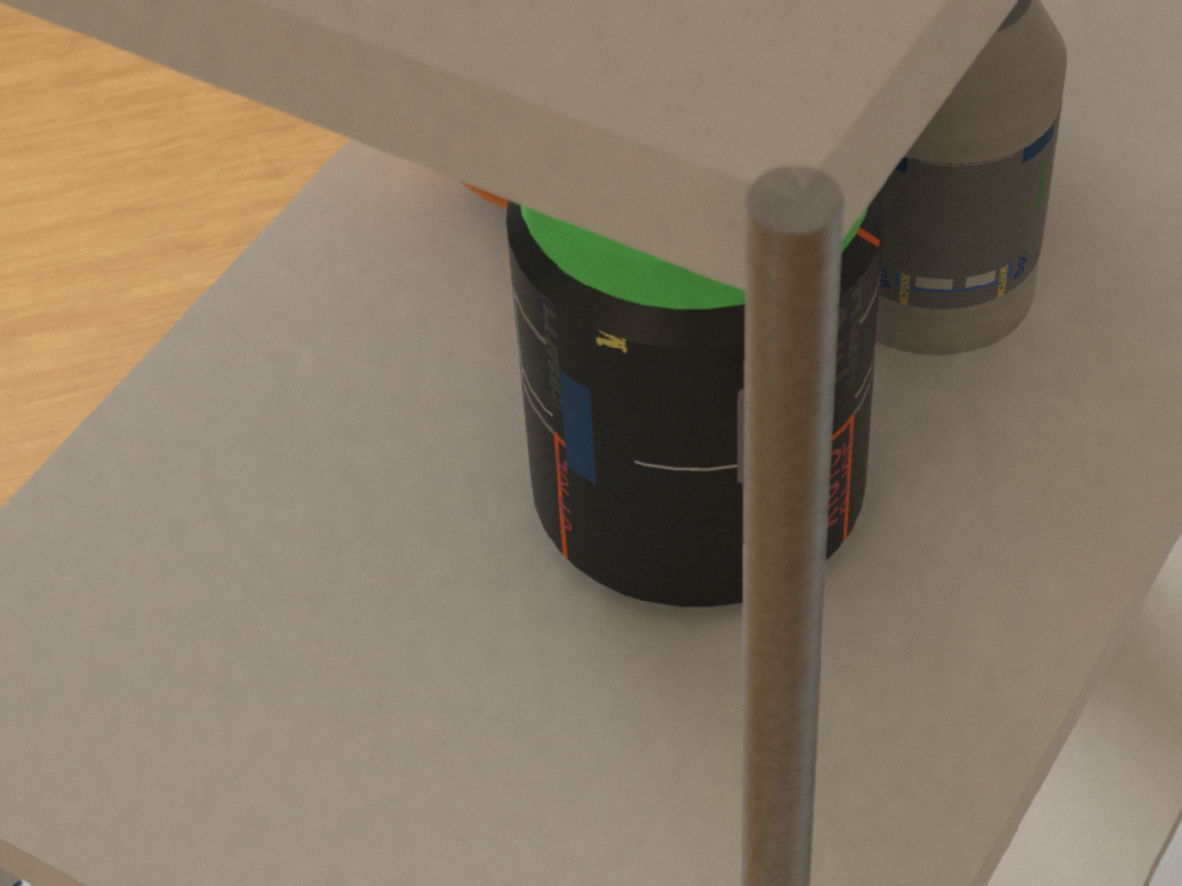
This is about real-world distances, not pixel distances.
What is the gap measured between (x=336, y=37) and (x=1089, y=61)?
15.52 inches

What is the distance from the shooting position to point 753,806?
29.9cm

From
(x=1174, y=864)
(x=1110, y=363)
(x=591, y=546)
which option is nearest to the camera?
(x=591, y=546)

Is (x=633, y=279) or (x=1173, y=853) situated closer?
(x=633, y=279)

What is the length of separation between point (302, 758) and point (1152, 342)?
0.210 meters

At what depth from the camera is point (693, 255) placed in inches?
9.41

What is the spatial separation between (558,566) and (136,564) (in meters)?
0.089

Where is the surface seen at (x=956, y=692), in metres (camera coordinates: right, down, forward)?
(0.073, 0.050, 0.485)

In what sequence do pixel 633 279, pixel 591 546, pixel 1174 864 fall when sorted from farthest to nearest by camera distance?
pixel 1174 864 → pixel 591 546 → pixel 633 279

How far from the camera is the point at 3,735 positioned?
0.488 meters

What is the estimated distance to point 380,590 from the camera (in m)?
0.508

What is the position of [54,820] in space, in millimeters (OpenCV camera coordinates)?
(-104, 73, 475)

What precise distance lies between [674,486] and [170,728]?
11.3 centimetres

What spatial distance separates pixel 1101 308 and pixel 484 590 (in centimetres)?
15.7

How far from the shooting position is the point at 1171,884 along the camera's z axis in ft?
3.315

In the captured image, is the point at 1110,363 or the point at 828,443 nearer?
the point at 828,443

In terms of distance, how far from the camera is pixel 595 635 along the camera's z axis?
498mm

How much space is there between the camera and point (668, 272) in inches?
16.75

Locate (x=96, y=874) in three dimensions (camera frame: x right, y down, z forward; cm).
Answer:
(-9.5, 8.3, 46.6)

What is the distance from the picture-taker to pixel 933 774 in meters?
0.473

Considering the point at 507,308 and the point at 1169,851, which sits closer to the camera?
the point at 507,308

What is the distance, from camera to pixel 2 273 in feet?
7.245

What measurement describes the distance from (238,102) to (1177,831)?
1.524m
